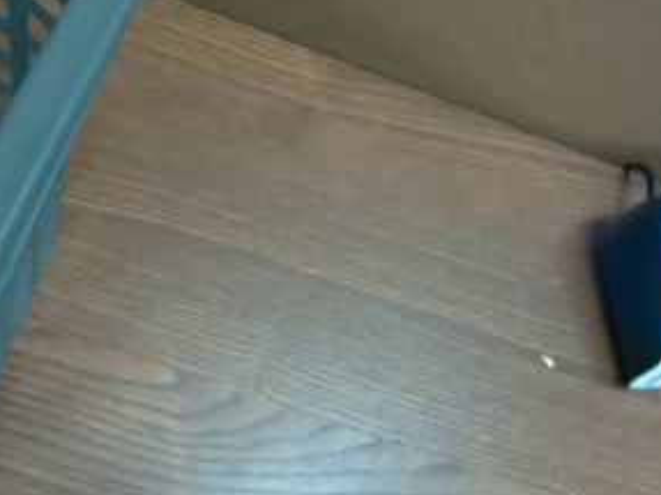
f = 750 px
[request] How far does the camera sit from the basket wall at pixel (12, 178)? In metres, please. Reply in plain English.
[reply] In this image, the depth of the basket wall at pixel (12, 178) is roughly 0.166 metres.
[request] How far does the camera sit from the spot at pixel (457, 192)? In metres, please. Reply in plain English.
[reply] In this image, the depth of the spot at pixel (457, 192) is roughly 0.545 metres.
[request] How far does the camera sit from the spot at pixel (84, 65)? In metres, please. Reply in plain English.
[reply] In this image, the depth of the spot at pixel (84, 65) is roughly 0.183 metres.
